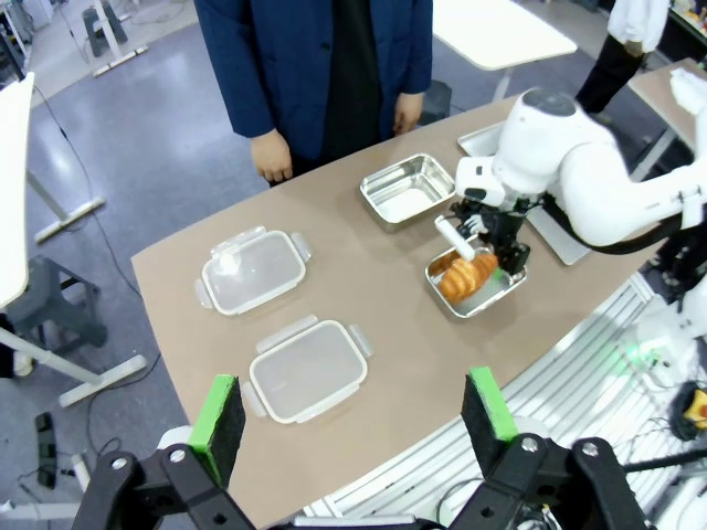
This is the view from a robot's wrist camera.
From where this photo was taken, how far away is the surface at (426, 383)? around 678 millimetres
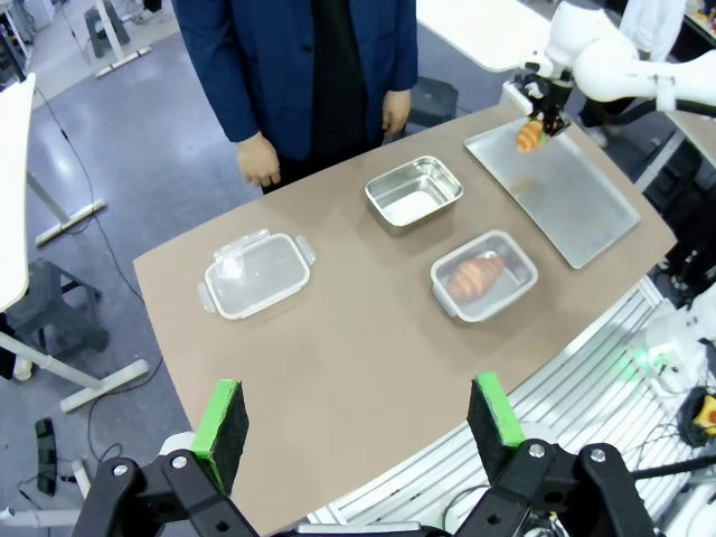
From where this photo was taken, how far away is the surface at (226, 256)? around 770 millimetres
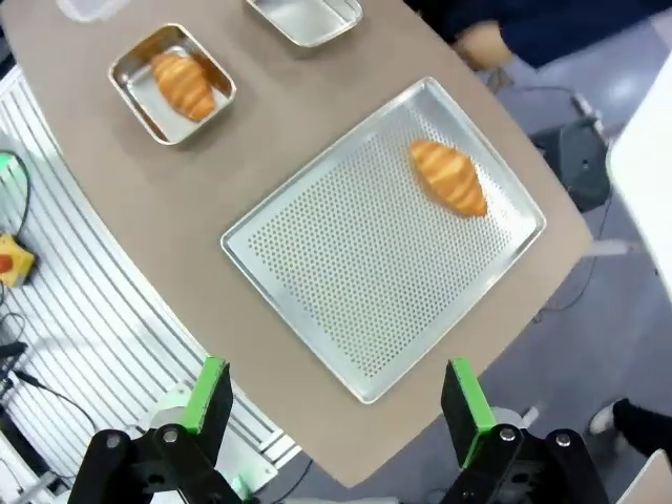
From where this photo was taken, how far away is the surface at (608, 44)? around 1687 millimetres
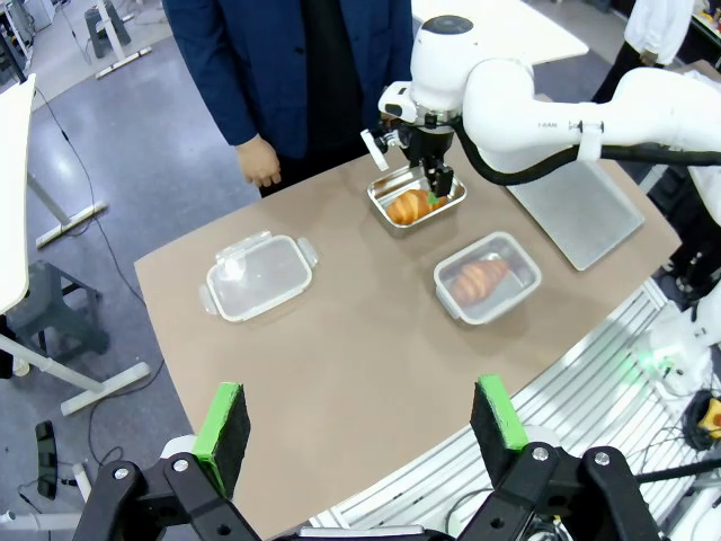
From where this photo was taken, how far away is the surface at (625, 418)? around 776 millimetres
